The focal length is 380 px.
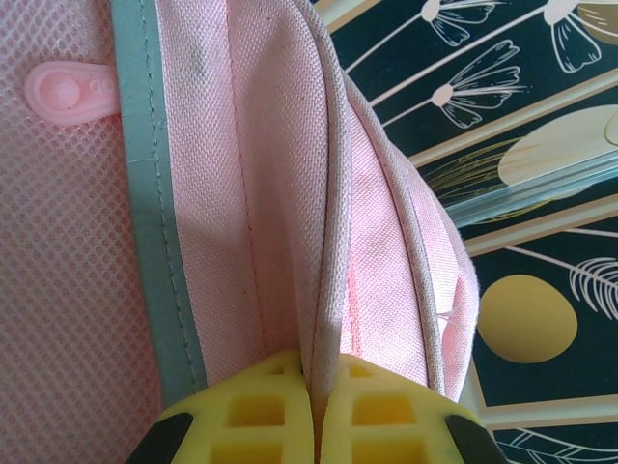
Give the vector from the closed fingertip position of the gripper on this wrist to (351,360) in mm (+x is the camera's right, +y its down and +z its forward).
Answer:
(8, -6, -8)

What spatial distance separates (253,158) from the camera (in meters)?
0.104

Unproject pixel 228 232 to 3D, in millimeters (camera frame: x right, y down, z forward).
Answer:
(-22, 0, 105)

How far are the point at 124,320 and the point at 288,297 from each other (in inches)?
1.78

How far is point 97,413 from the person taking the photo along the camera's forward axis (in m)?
0.097

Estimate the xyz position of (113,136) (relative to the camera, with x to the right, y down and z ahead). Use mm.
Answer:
(-54, -27, 106)

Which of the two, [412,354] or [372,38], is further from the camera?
[372,38]

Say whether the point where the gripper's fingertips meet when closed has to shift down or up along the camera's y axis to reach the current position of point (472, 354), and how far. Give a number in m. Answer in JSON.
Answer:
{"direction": "down", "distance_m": 0.220}

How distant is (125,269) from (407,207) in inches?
3.25

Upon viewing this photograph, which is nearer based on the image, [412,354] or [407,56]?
[412,354]

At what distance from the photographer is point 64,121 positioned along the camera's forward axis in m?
0.104

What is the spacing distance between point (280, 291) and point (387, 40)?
465 mm

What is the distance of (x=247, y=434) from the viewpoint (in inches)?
2.33

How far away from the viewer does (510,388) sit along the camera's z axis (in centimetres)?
74.8

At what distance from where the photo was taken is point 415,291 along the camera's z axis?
11.2 centimetres

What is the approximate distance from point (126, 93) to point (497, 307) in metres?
0.860

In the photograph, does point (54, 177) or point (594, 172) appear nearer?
point (54, 177)

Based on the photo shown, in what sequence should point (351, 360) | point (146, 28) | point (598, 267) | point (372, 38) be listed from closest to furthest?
point (351, 360), point (146, 28), point (372, 38), point (598, 267)

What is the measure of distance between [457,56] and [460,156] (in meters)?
0.244

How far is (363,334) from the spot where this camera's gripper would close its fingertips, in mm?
20

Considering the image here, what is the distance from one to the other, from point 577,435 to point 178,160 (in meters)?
0.854

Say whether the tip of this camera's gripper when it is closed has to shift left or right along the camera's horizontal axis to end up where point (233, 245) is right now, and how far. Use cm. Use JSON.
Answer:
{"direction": "left", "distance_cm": 2.2}

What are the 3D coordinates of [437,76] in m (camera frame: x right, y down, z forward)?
(0.183, -0.220, 0.532)

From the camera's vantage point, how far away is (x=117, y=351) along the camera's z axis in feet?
0.328

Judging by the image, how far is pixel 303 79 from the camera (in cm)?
9.5

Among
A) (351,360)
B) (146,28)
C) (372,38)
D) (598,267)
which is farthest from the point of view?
(598,267)

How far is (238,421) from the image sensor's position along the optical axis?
70 millimetres
